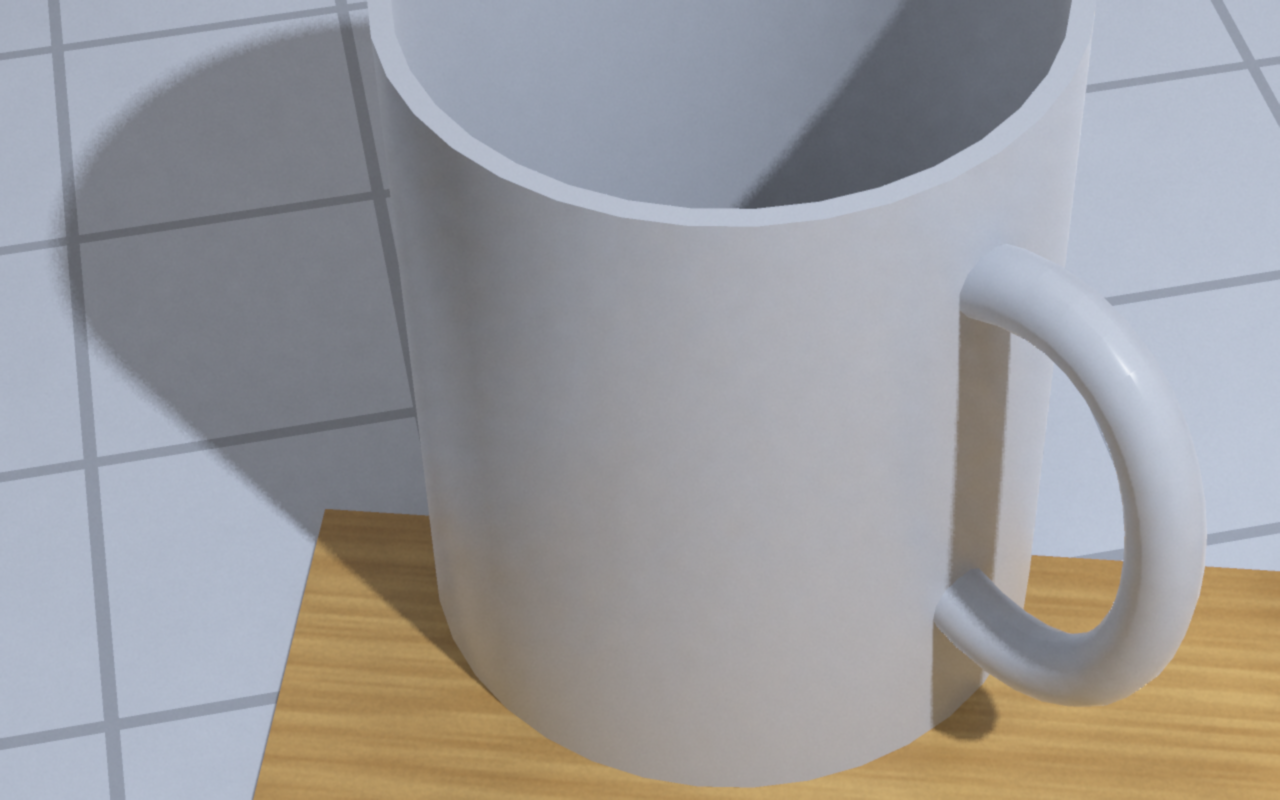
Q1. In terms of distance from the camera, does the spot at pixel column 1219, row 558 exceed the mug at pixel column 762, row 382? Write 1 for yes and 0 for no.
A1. 1

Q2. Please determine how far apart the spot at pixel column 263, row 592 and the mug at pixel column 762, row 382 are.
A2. ~11.9cm

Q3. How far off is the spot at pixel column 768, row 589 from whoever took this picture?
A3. ~36.8cm

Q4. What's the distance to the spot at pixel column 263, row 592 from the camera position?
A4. ~42.8cm

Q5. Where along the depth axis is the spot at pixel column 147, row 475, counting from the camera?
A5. ~44.6cm

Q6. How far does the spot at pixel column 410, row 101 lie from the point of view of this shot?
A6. ~33.7cm

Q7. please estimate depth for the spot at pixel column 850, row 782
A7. ~40.0cm

